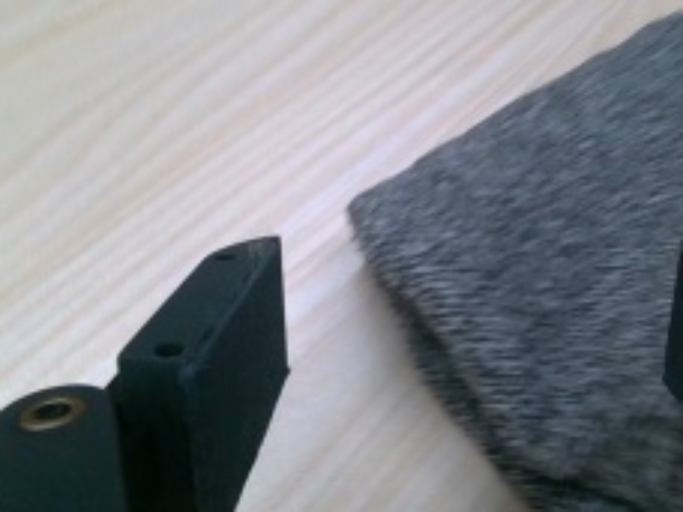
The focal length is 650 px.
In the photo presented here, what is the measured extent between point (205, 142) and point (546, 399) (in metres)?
0.139

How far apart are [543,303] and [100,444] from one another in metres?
0.112

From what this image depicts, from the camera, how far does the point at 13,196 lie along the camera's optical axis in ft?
0.713

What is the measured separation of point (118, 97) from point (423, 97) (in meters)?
0.107

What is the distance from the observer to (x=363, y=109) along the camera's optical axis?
0.223 meters

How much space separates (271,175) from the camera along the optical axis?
0.693 feet

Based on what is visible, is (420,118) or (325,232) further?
(420,118)

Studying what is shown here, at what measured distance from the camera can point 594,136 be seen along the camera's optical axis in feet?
0.554

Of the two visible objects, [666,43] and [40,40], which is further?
[40,40]

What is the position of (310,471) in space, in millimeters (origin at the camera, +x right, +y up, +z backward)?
(-7, -52, -159)

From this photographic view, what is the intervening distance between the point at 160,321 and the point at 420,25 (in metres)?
0.195

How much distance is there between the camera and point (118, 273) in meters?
0.197

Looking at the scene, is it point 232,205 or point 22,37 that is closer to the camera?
point 232,205

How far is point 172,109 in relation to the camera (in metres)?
0.232

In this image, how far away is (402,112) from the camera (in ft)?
0.724

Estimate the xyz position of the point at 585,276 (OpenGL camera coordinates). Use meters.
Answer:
(0.061, -0.005, -0.155)

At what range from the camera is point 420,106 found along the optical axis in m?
0.221
